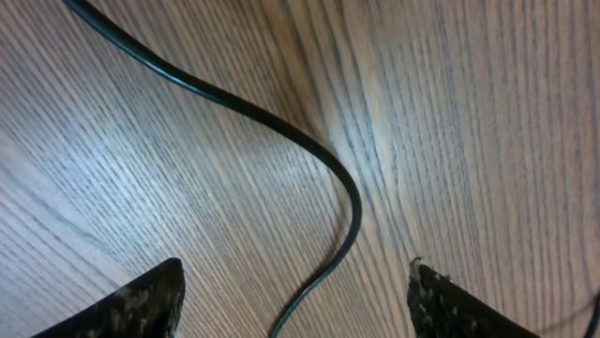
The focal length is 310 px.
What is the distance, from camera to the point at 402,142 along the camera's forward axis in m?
0.16

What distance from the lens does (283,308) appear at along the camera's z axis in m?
0.20

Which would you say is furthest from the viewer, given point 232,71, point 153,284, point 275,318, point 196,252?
point 275,318

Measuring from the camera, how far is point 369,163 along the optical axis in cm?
15.9

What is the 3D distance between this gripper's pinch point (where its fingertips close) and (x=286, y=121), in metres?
0.07

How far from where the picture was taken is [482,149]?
0.17m

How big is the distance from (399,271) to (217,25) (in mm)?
174

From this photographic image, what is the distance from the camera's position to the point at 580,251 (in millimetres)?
206

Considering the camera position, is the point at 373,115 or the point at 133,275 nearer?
the point at 373,115

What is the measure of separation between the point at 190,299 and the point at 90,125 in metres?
0.12

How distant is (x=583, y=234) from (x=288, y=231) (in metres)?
0.20

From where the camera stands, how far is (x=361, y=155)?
157 millimetres

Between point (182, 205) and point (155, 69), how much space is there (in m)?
0.07

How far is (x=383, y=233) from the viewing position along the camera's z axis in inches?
7.14

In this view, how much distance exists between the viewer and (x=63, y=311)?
0.595ft

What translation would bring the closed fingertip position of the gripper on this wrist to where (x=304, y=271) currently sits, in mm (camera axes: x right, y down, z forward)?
(3, 29, 91)

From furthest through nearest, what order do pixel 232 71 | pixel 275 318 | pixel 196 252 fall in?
pixel 275 318 > pixel 196 252 > pixel 232 71

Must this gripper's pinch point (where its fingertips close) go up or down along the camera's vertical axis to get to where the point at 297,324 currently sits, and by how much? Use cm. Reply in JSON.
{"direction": "down", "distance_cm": 7.2}

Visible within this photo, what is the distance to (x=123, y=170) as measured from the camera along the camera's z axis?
147 mm

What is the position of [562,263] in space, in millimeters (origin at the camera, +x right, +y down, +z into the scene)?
(181, 65, 209)

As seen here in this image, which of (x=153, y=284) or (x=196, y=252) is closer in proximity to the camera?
(x=153, y=284)

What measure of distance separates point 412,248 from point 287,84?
0.13 metres

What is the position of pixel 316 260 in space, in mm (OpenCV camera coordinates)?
(9, 55, 184)

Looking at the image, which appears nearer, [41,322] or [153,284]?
[153,284]

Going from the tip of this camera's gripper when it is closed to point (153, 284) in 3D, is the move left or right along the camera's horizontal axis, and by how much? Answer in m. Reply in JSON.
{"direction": "left", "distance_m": 0.036}

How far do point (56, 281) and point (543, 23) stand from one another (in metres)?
0.28

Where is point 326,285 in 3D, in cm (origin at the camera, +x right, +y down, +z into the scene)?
(1.6, 7.4, 19.4)
